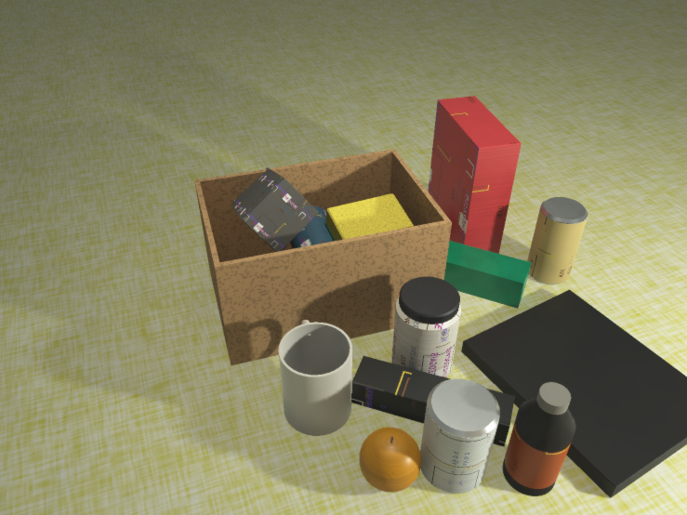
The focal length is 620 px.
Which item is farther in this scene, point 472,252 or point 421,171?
point 421,171

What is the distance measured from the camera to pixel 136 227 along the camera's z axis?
106.1cm

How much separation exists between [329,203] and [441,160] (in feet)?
0.68

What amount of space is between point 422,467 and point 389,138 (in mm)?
792

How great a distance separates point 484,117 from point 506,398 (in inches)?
16.95

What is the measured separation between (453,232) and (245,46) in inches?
40.76

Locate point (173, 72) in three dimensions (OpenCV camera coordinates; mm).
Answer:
(-442, -479, 1593)

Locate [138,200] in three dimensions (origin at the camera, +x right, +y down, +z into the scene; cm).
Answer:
(-37.6, -10.5, 112.7)

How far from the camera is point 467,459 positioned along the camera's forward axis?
2.077 feet

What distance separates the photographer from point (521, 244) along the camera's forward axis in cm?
102.5

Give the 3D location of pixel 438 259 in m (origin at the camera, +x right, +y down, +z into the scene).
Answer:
(0.125, 0.003, 0.815)

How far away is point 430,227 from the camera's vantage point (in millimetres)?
776

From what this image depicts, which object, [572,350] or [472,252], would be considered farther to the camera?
[472,252]

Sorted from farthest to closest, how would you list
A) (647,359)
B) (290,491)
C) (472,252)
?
(472,252)
(647,359)
(290,491)

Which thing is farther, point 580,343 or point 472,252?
point 472,252

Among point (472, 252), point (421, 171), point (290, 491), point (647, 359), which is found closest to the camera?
point (290, 491)

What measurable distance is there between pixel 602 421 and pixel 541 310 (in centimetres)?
18.8

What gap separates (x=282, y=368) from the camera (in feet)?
2.27

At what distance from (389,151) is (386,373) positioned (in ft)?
1.14

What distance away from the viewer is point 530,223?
1.07 meters

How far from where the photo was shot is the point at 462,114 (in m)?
0.94

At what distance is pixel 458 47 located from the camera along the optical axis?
173.3 cm

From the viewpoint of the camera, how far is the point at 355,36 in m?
1.80
